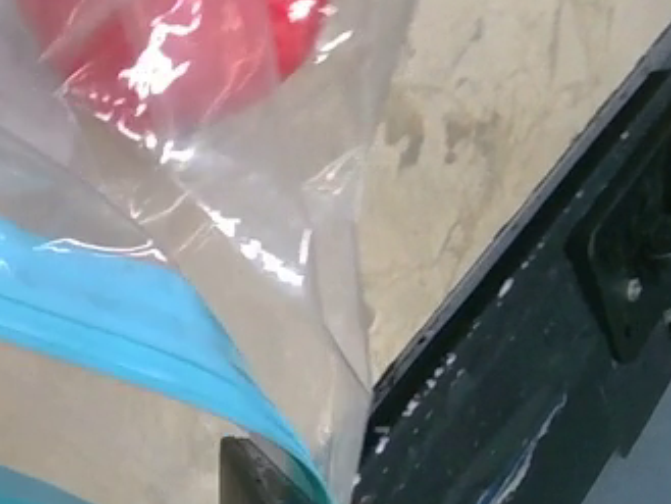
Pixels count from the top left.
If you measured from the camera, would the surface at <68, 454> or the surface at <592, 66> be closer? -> surface at <68, 454>
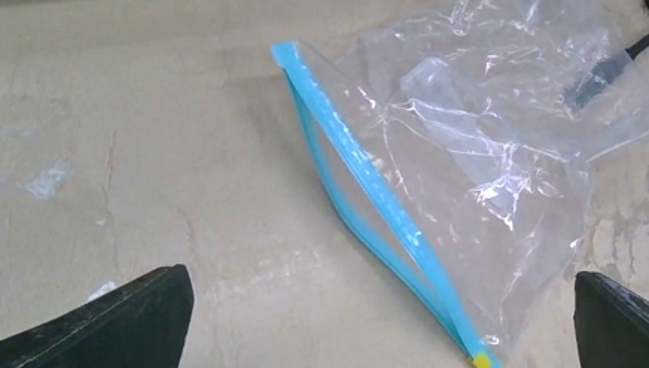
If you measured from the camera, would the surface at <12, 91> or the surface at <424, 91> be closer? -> surface at <12, 91>
